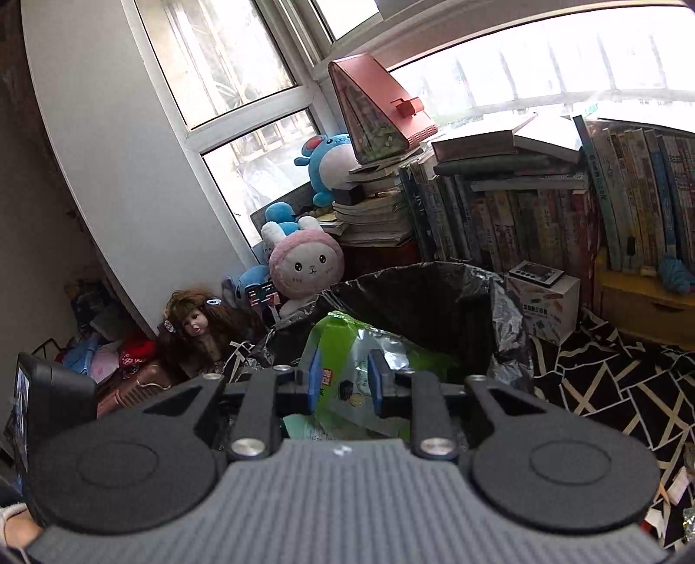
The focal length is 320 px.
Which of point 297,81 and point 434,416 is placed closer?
point 434,416

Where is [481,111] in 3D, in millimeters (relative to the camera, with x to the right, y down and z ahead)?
(327, -390, 644)

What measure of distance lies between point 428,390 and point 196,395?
0.063 meters

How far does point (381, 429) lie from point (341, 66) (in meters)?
0.659

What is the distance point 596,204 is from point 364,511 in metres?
0.502

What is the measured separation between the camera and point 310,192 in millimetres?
892

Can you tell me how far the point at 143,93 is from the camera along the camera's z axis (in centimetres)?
60.0

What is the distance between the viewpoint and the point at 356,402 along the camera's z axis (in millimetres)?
314

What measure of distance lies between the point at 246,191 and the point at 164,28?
2.143 ft

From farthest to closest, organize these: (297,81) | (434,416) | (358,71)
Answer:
(297,81) > (358,71) > (434,416)

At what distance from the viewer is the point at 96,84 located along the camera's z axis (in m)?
0.518

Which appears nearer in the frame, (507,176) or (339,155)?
(507,176)

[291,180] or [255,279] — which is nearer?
[255,279]

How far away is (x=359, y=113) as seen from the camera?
2.086 ft

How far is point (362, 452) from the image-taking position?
0.182 ft

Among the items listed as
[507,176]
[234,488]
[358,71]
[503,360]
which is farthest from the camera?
[358,71]

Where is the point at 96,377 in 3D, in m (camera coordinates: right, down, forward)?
(-0.673, 0.275, 0.662)

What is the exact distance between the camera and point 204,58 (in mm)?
747

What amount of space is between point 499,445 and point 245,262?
0.856m

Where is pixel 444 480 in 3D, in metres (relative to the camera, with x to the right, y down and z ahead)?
(0.018, 0.035, 0.046)

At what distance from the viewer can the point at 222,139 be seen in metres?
0.769

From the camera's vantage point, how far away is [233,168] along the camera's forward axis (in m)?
0.830

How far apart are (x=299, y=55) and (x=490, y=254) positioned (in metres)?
0.812
